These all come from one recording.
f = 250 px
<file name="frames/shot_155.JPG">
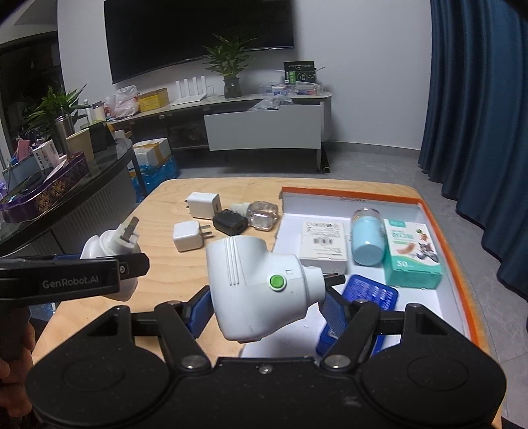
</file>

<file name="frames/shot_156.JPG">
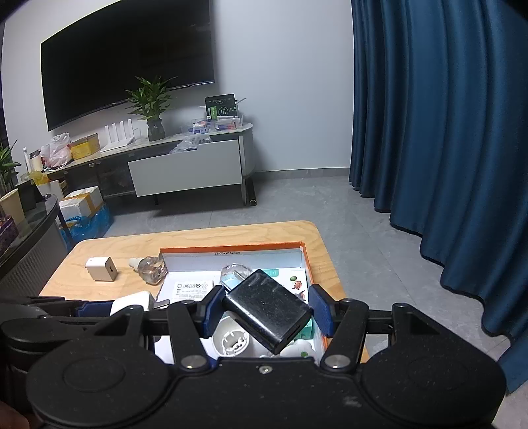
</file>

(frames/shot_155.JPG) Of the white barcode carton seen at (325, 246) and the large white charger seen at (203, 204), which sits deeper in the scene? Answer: the large white charger
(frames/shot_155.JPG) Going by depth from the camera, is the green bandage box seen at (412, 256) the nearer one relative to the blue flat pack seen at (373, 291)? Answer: nope
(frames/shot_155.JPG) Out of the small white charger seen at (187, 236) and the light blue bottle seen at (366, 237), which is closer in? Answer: the light blue bottle
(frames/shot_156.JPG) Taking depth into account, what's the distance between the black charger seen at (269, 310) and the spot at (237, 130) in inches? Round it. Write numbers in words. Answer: fifty inches
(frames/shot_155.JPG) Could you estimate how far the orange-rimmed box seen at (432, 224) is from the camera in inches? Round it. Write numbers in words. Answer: eleven inches
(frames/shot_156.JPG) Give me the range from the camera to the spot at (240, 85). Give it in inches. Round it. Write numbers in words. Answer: fifty-four inches
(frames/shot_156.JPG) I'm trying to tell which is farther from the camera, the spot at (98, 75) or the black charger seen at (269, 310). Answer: the spot at (98, 75)
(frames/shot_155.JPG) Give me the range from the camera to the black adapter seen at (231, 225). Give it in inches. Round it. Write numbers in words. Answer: fourteen inches
